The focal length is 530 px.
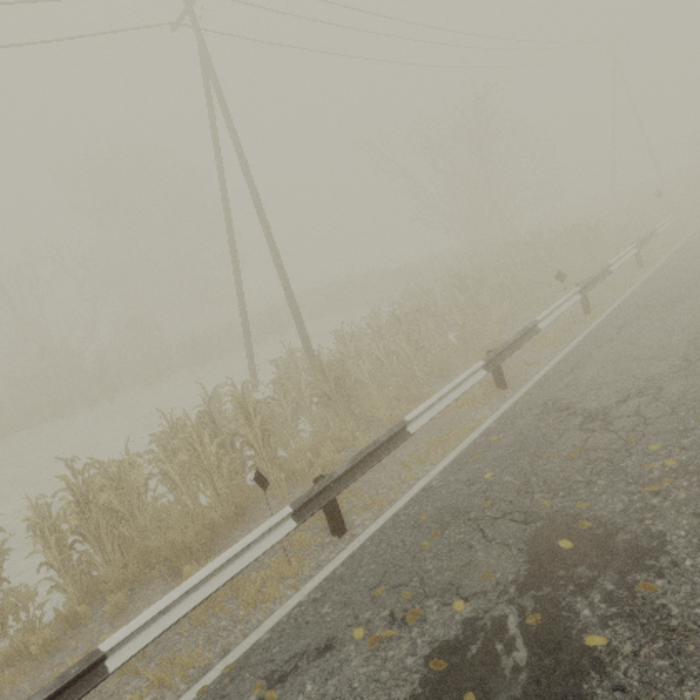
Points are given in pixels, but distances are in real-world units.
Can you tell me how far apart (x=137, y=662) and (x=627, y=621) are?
500cm

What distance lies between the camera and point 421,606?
5479mm

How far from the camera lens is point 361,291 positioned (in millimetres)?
32435

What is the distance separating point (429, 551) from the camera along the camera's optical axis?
6.31m

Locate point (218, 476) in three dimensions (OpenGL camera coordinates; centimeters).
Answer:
(-220, -205, -875)

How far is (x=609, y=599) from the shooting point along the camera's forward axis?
4.93 m

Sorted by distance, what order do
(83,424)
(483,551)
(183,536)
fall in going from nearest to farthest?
(483,551) < (183,536) < (83,424)

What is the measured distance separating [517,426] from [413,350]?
457 centimetres

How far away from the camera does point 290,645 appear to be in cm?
548

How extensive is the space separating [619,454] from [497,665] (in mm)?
3493

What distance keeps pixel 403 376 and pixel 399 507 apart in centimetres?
593

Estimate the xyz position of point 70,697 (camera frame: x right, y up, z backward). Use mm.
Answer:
(-2509, -3081, -4731)

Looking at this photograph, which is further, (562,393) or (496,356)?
(496,356)

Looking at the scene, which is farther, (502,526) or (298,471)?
(298,471)

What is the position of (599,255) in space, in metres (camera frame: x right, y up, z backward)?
(9.38, 3.75, -21.63)

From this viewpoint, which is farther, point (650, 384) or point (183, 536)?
point (650, 384)

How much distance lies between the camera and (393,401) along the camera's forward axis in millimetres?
11506

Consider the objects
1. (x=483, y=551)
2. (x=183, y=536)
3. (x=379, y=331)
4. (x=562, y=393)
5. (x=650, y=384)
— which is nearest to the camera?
(x=483, y=551)

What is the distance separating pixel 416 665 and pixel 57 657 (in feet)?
15.6
